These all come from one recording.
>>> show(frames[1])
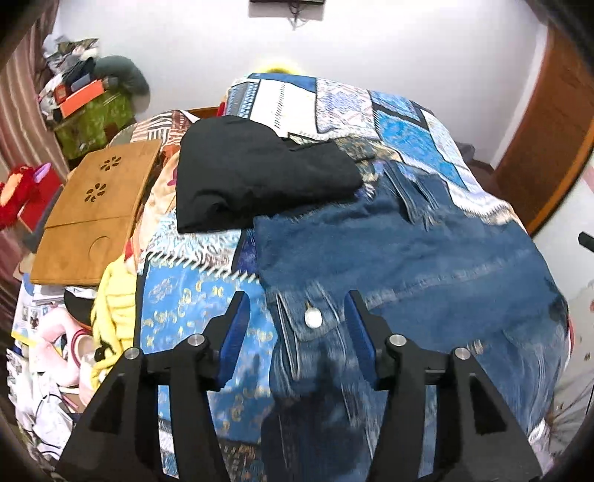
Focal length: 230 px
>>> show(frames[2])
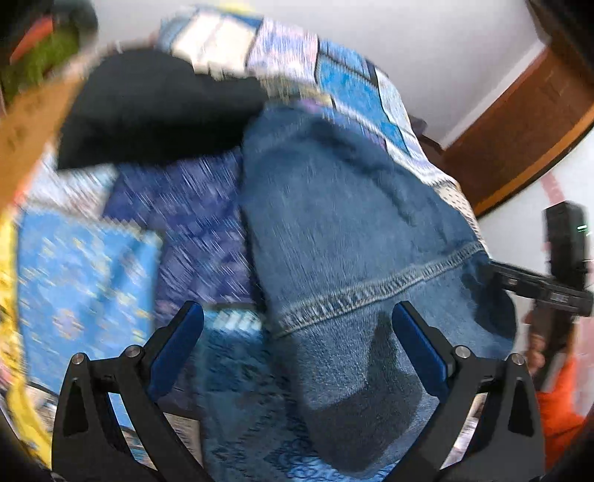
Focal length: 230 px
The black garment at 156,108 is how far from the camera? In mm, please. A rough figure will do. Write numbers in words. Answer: one hundred fifty-three millimetres
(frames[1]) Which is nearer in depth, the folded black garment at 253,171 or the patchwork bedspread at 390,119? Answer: the folded black garment
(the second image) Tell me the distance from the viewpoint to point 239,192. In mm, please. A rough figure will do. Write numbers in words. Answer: two hundred fourteen millimetres
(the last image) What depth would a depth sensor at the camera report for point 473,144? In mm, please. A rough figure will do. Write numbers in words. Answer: one thousand five hundred one millimetres
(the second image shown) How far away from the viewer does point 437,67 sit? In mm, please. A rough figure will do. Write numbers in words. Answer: one thousand fifty millimetres
